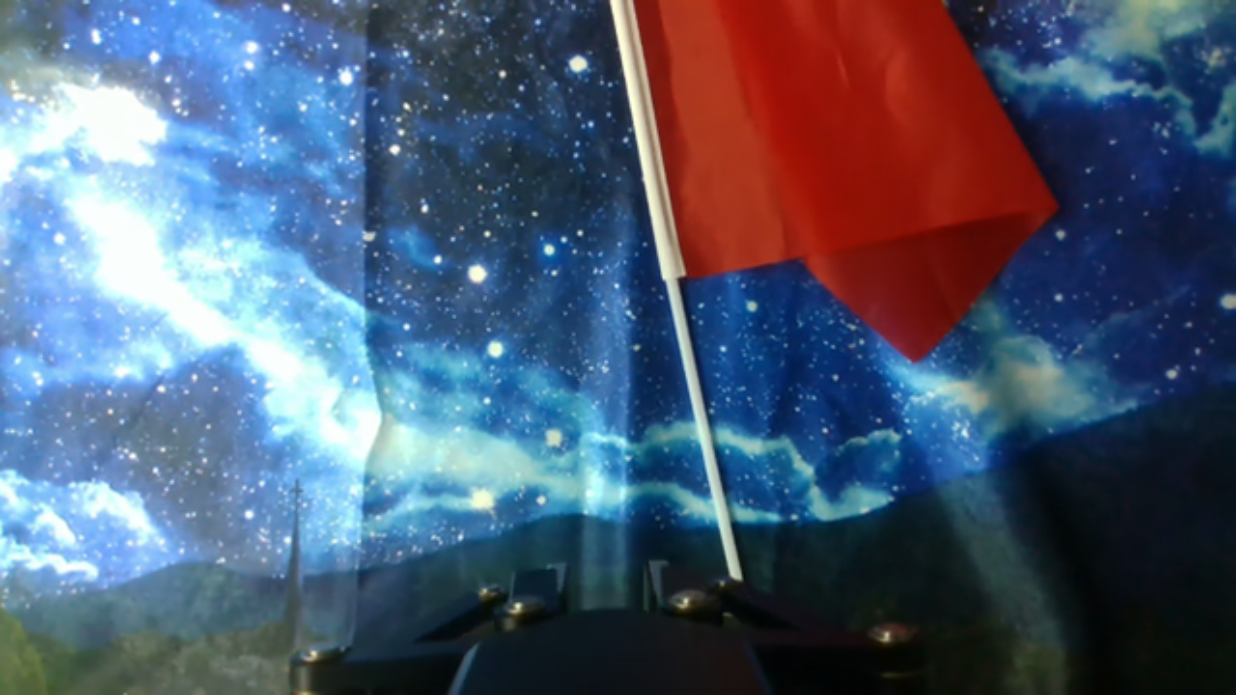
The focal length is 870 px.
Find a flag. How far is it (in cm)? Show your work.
Pixel: (846, 161)
Endpoints: (667, 180), (1041, 180)
Size in pixels = 1041 - 667 = 374 px
True size ≈ 17.0 cm
Depth = focal length * true size / size in pixels = 870 * 17.0 / 374 = 39.5 cm
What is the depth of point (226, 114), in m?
0.437
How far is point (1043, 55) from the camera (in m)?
0.399
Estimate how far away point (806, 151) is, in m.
0.404
